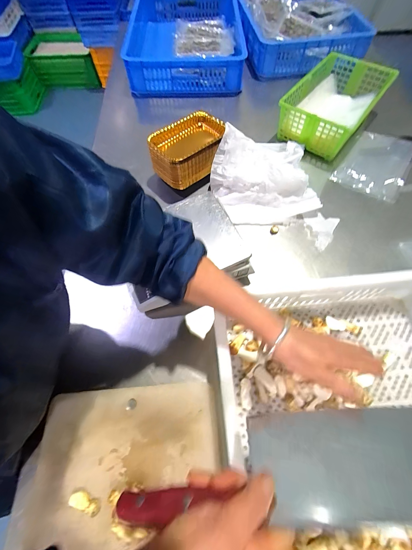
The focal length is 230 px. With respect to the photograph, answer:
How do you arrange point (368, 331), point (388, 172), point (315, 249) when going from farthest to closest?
point (388, 172) > point (315, 249) > point (368, 331)

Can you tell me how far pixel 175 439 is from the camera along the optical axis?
373mm

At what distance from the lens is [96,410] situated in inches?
15.68

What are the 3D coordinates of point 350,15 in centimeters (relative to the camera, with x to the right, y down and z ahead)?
(54.7, -98.3, 86.7)

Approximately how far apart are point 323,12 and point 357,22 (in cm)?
14.5

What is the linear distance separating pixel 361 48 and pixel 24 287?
4.198 feet

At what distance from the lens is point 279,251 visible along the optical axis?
0.54 metres

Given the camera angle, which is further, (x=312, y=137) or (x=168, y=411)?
(x=312, y=137)

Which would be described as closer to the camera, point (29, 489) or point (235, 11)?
point (29, 489)

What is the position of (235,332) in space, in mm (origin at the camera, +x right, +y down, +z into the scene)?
(58, 112, 448)

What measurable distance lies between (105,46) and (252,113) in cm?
157.3

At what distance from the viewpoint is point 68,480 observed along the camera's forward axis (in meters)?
0.35

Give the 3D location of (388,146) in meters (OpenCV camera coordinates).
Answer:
(0.533, -0.375, 0.668)

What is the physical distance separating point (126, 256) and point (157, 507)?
23.0 centimetres

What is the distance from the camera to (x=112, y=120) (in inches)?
39.13

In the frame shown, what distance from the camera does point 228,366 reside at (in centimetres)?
34.3

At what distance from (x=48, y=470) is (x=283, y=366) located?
1.347 feet

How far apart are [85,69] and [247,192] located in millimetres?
2509

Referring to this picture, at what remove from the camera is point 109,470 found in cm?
35.9

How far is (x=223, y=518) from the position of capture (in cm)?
16.8

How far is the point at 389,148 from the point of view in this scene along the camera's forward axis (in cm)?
66.8

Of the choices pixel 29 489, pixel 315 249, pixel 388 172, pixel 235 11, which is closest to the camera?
pixel 29 489
